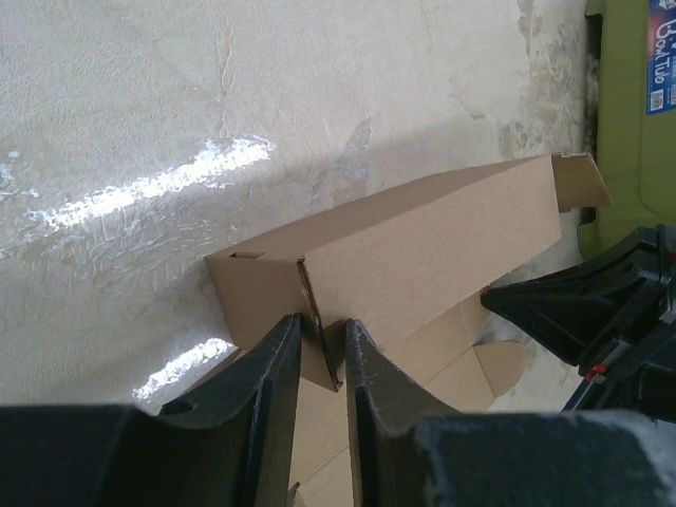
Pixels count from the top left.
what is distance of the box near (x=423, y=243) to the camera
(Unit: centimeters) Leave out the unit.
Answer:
17.0
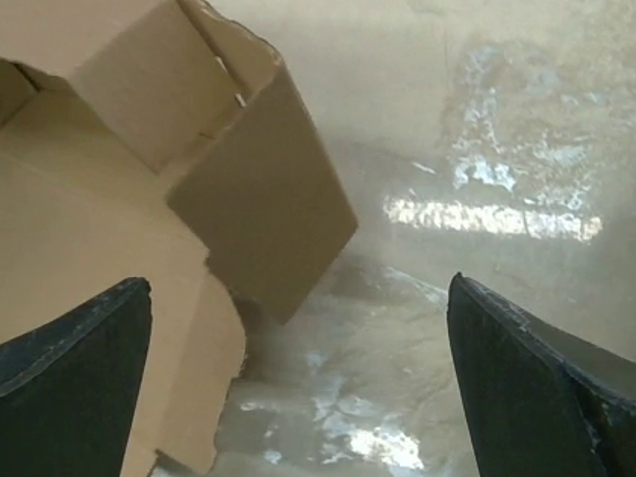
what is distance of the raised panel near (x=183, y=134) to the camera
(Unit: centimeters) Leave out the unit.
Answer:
18.9
